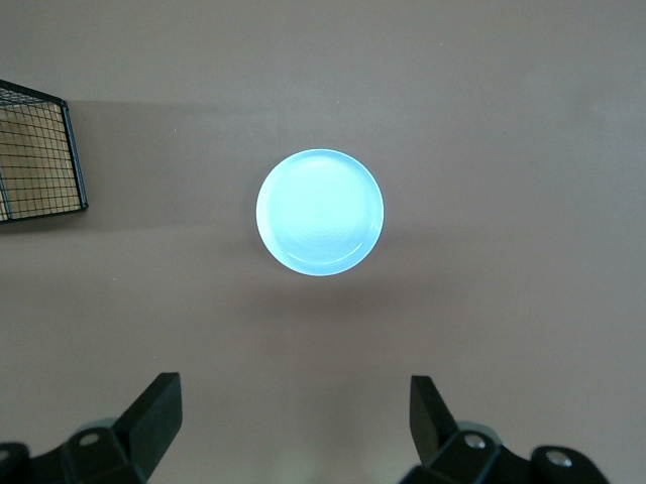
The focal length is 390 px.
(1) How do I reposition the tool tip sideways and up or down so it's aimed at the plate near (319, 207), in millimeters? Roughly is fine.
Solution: right: 6, up: 65
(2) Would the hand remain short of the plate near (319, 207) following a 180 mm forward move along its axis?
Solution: yes
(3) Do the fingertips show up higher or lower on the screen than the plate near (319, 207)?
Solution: lower
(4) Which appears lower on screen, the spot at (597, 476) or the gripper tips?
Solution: the spot at (597, 476)
